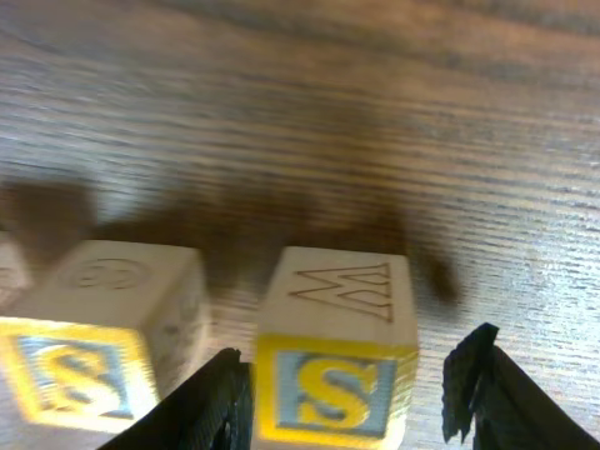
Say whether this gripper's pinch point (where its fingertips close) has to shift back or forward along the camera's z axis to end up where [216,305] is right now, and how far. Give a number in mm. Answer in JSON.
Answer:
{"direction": "forward", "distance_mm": 17}

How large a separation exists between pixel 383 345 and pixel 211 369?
0.109ft

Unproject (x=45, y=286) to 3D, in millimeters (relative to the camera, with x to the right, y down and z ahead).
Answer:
(-53, 13, 89)

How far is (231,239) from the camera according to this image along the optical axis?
102 mm

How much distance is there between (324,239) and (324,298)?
0.020m

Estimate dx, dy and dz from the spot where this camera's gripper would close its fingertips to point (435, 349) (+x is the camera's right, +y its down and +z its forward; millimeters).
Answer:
(29, -1, 13)

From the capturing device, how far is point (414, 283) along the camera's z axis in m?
0.099

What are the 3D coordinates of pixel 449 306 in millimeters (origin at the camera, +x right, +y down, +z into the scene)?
(38, 21, 101)

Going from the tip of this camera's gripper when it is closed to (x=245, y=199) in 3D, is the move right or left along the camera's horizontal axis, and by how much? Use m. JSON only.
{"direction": "left", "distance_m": 0.020}

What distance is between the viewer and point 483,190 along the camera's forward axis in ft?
0.283

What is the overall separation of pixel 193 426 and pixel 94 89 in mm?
71

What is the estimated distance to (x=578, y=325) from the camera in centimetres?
9.8

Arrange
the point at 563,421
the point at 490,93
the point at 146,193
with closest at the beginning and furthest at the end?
the point at 563,421 → the point at 490,93 → the point at 146,193

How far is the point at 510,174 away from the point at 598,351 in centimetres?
5.8

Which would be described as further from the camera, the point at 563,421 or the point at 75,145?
the point at 75,145

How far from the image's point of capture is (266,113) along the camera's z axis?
86 mm

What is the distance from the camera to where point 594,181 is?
3.20 inches

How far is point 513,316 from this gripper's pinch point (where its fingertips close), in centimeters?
4.8

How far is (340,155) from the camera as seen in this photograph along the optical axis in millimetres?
88

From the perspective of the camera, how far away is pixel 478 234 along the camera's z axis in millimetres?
91

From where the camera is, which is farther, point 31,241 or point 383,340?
point 31,241

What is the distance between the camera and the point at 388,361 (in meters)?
0.072

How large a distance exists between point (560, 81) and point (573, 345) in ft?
0.225

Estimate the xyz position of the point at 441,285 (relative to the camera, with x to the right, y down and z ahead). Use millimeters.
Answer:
(35, 15, 98)

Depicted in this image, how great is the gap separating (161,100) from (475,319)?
9.1 cm

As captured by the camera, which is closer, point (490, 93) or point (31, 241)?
point (490, 93)

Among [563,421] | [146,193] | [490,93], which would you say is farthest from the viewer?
[146,193]
